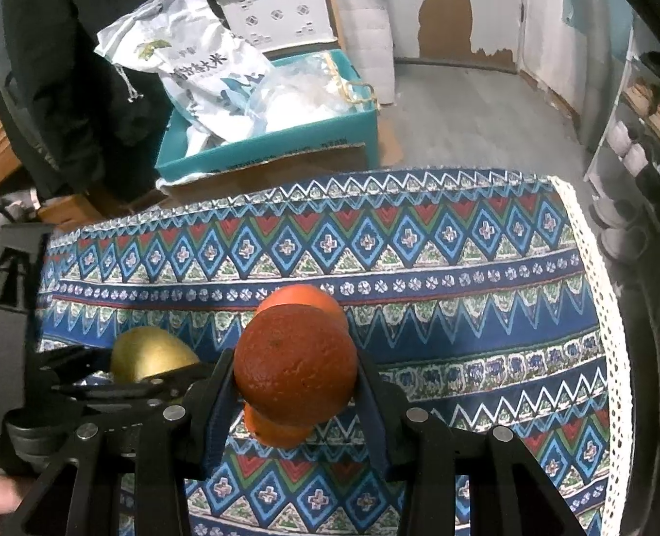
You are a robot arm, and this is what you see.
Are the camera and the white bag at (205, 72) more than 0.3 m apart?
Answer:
yes
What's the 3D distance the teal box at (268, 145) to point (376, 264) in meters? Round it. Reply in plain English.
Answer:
As the crow flies, the teal box at (268, 145) to point (376, 264) is 0.26 m.
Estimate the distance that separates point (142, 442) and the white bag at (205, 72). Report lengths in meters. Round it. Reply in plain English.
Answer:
A straight line from point (142, 442) to the white bag at (205, 72) would be 0.53 m long.
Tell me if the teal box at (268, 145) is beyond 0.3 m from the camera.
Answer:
yes
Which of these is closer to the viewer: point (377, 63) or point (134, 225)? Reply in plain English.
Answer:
Of point (377, 63) and point (134, 225), the shallower in depth is point (134, 225).
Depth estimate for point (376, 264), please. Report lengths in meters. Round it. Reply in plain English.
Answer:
The photo places point (376, 264) at a depth of 0.25 m.
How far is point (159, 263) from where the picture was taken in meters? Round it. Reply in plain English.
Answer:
Point (159, 263) appears at a camera distance of 0.27 m.
